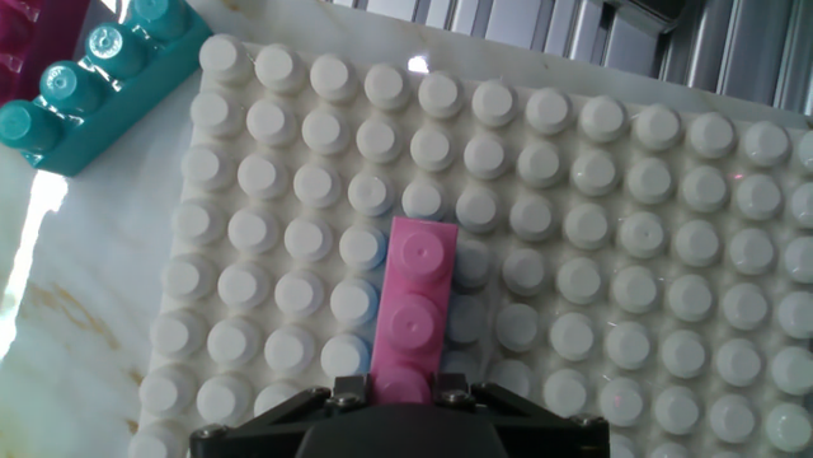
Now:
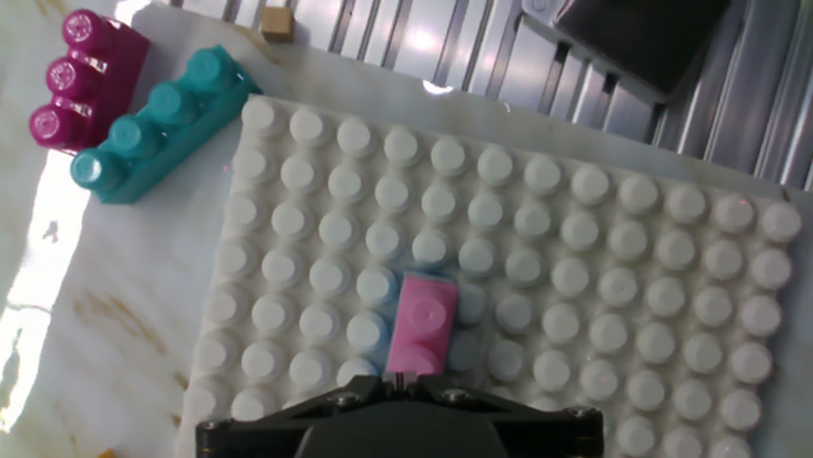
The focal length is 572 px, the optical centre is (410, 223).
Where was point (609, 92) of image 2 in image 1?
[606, 27]
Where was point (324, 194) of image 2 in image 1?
[298, 146]
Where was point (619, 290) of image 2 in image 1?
[643, 236]
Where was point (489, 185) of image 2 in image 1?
[487, 125]
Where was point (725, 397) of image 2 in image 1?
[775, 357]
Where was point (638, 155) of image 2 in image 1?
[645, 90]
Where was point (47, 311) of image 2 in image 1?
out of view
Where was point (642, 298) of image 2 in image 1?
[669, 246]
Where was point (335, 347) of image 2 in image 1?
[319, 325]
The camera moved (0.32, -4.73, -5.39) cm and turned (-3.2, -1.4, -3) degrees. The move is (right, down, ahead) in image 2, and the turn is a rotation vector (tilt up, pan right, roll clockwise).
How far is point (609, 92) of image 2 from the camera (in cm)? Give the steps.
Same point in image 1: (606, 27)
Lens distortion: small
Corrected for the turn = (606, 27) rotated by (3.2, 1.4, 3) degrees = (637, 0)
Shift in y = 0 − 92 = -92 px
Pixels from centre = 0 − 223 = -223 px
Depth = (focal length × move down − pixels from centre × move ahead) ÷ shift = (572 × (-4.73) − (-223) × (-5.39)) ÷ (-92) = (-2705.56 − 1201.97) ÷ (-92) = -3907.53 ÷ (-92) = 42.5 cm
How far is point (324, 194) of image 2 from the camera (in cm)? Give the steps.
Same point in image 1: (298, 146)
Lens distortion: small
Corrected for the turn = (298, 146) rotated by (3.2, 1.4, 3) degrees = (316, 108)
Shift in y = 108 − 194 = -86 px
Pixels from centre = 108 − 223 = -115 px
Depth = (focal length × move down − pixels from centre × move ahead) ÷ shift = (572 × (-4.73) − (-115) × (-5.39)) ÷ (-86) = (-2705.56 − 619.85) ÷ (-86) = -3325.41 ÷ (-86) = 38.7 cm
